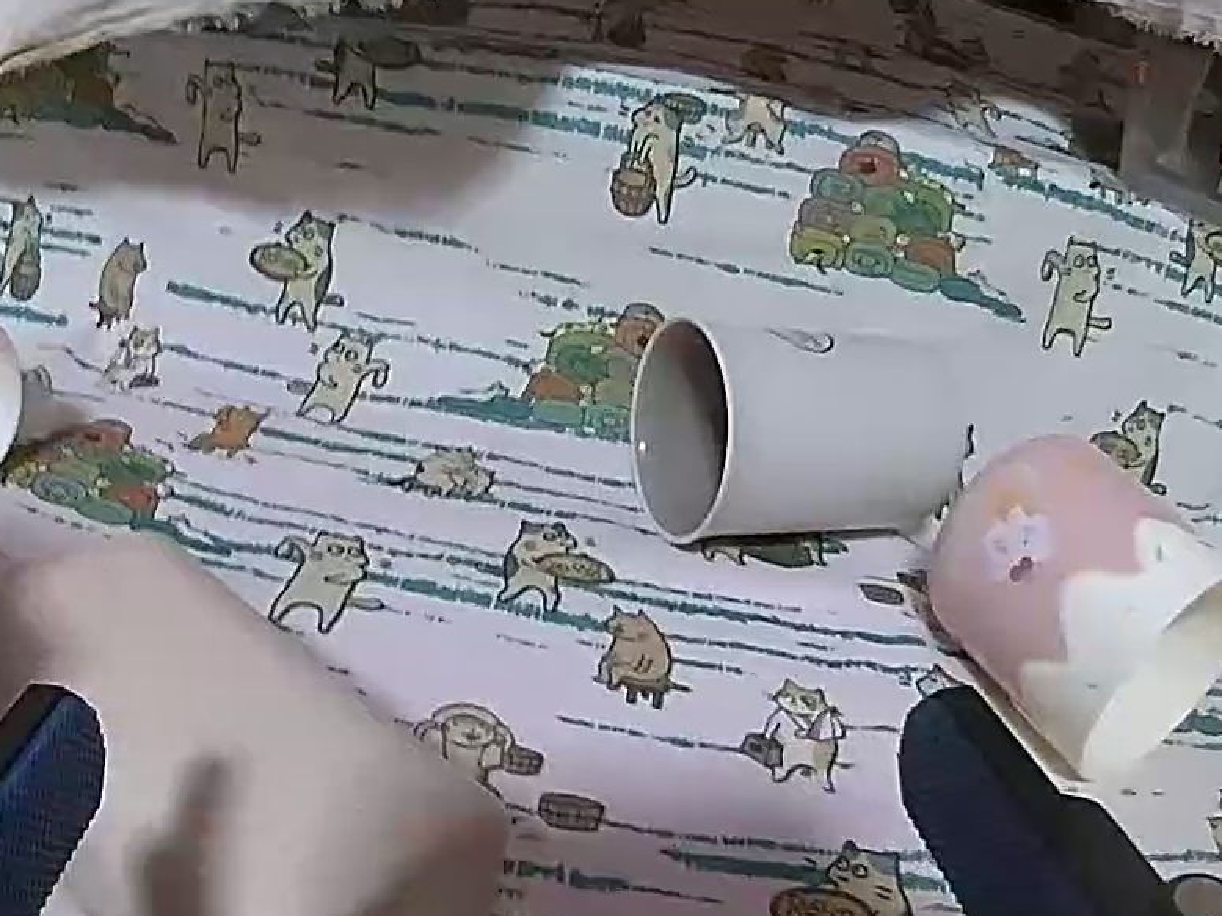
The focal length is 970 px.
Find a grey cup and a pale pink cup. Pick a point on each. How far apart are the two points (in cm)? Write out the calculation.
Grey cup: pixel (778, 432), depth ≈ 31.0 cm
Pale pink cup: pixel (237, 800), depth ≈ 14.6 cm
Offset in the image plane ≈ 14.7 cm
Depth offset = 31.0 − 14.6 = 16.4 cm
Distance = √(offset in the image plane² + depth offset²) = √(14.7² + 16.4²) = 22.0 cm
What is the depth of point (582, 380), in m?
0.420
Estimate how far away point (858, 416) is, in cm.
32.2
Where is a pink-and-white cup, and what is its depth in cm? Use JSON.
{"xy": [1092, 612], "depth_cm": 23.3}
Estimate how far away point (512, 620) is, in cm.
29.9
